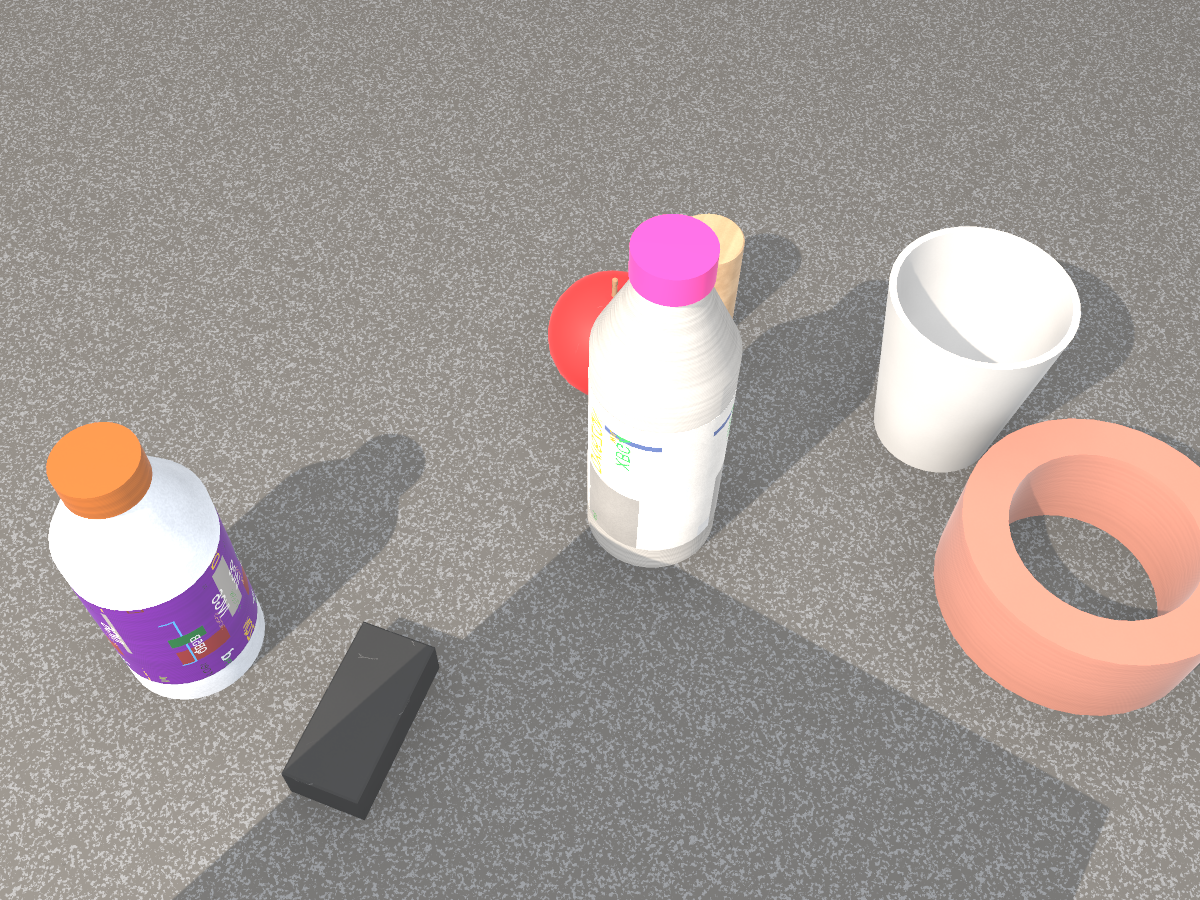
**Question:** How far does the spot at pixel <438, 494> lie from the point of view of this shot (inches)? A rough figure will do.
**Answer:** About 22 inches.

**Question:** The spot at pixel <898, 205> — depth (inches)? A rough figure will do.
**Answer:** The camera is 26 inches from the spot at pixel <898, 205>.

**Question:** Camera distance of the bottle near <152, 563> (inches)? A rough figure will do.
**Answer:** 16 inches from the camera.

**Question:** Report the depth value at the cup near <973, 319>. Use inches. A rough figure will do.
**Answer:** 22 inches, roughly.

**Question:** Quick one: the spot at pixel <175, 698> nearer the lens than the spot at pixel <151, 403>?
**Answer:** yep

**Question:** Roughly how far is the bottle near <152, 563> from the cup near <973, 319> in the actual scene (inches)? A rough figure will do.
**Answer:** About 14 inches, straight-line.

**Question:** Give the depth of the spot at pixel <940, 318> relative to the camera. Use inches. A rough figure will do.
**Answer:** I'd estimate 22 inches.

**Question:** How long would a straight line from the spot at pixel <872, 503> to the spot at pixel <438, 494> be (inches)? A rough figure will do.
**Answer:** Approximately 8 inches.

